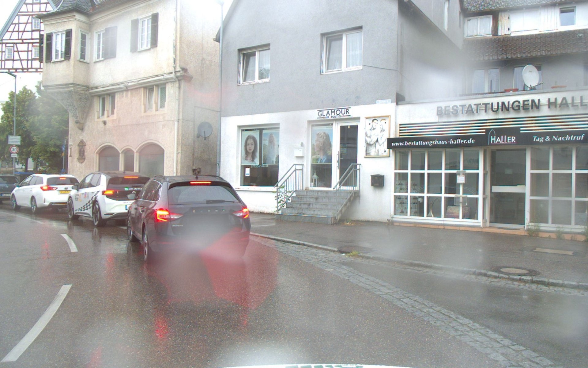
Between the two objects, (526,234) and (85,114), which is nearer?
(526,234)

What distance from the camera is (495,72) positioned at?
929 inches

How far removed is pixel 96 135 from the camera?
2596cm

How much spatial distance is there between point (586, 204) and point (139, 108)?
62.1ft

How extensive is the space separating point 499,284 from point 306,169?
10.8 metres

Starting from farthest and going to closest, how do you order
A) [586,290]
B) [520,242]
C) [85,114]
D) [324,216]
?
1. [85,114]
2. [324,216]
3. [520,242]
4. [586,290]

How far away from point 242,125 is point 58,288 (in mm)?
13242

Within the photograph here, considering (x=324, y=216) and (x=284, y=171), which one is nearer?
(x=324, y=216)

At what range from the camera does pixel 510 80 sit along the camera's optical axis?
75.8 feet

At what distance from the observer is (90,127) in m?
26.4

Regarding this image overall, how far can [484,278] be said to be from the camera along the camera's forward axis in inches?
314

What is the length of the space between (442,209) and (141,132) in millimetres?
14854

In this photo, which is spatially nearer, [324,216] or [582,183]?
[582,183]

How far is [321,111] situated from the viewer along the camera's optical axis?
17.3 metres

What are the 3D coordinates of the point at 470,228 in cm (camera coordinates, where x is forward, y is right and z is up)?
(1397, 485, -129)

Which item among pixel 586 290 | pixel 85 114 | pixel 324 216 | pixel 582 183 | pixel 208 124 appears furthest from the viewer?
pixel 85 114

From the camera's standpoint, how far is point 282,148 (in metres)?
18.3

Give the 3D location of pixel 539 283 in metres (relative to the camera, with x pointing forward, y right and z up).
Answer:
(7.60, 3.69, -1.50)

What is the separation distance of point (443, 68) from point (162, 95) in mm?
12530

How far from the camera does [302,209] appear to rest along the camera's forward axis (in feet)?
52.5

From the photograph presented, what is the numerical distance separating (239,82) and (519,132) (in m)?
10.8

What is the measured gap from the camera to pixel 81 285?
721 centimetres

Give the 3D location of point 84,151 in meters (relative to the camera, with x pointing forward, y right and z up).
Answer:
(26.63, -11.53, 1.49)
